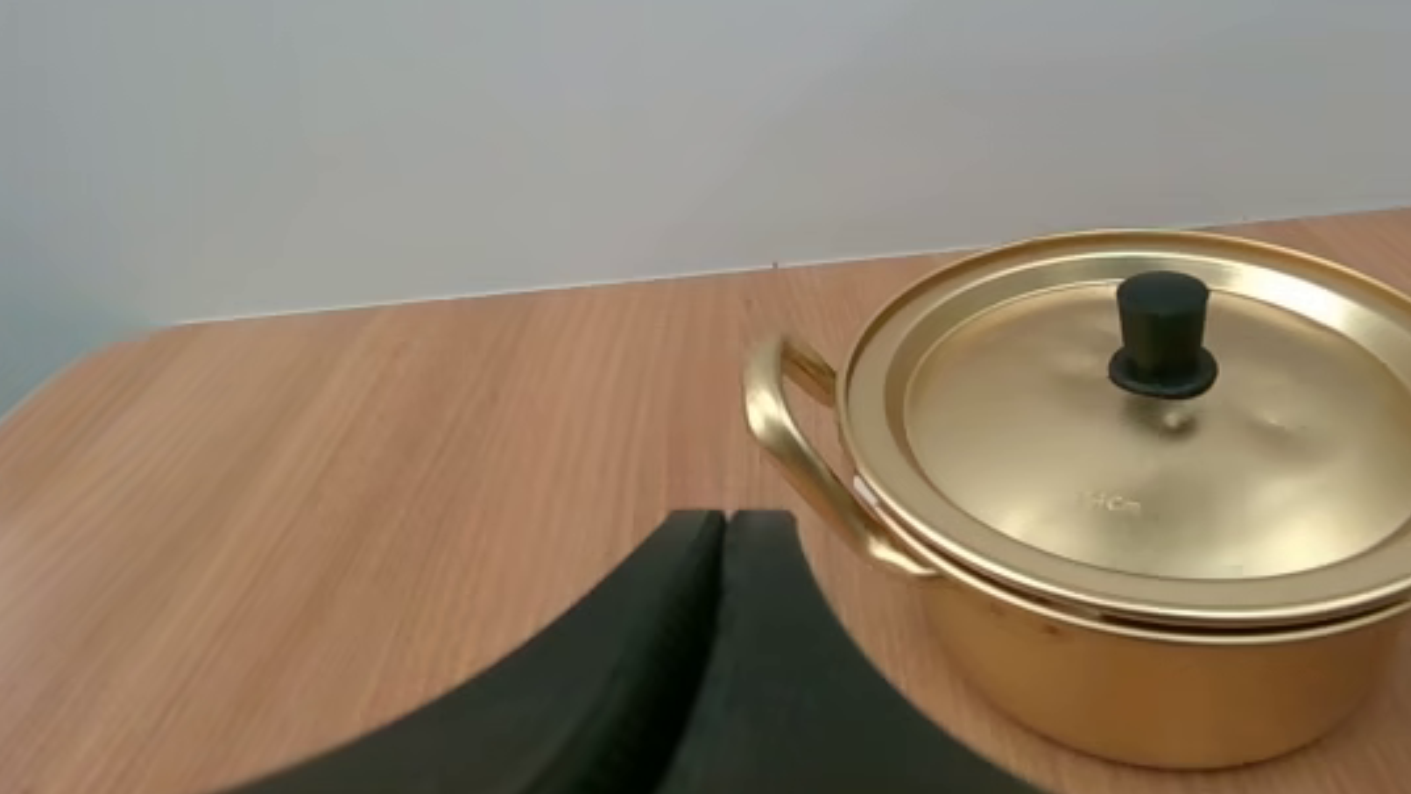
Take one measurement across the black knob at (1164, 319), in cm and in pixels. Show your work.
Real span ≈ 3.2 cm
Opposite edges: (1164, 272), (1164, 398)
Span in the image = 398 - 272 = 126 px
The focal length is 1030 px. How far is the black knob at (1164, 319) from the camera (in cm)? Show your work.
Depth = focal length * real span / span in the image = 1030 * 3.2 / 126 = 26.2 cm
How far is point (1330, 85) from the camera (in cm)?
47.5
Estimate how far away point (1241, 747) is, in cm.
23.9
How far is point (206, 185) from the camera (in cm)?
47.4
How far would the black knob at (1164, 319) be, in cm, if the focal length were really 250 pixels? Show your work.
Depth = focal length * real span / span in the image = 250 * 3.2 / 126 = 6.3 cm
